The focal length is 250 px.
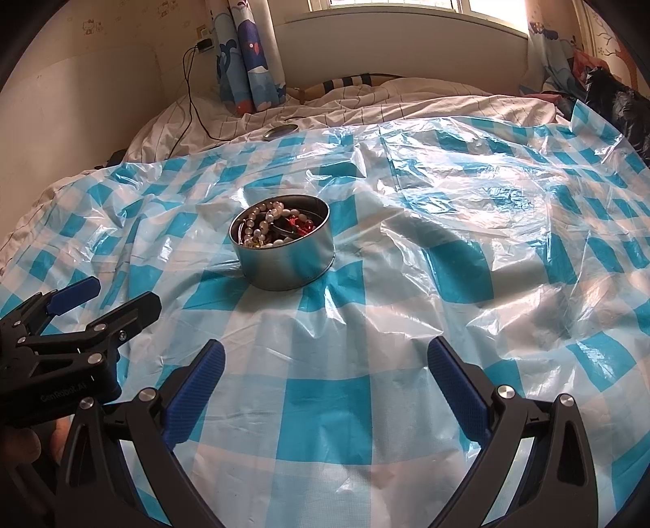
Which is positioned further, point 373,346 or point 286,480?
point 373,346

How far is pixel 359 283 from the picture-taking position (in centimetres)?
20.0

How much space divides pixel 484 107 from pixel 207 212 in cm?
74.2

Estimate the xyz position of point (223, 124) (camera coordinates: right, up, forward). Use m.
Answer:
(-0.346, 0.496, 0.680)

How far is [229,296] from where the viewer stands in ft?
0.714

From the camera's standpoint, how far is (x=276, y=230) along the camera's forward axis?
22.8cm

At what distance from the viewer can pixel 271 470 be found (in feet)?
0.359

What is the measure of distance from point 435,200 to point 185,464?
1.107 feet

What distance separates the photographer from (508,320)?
0.146m

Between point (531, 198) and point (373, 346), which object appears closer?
point (373, 346)

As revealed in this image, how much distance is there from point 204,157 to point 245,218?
18.76 inches

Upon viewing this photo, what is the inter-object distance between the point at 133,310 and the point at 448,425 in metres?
0.186

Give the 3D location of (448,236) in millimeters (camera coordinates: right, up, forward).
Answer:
(107, 32, 200)

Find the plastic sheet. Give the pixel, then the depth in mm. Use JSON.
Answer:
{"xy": [447, 244], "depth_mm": 197}

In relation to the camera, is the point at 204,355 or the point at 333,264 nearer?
the point at 204,355

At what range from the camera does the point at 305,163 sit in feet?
1.279

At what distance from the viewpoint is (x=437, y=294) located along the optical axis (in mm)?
168

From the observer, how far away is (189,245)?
0.271m
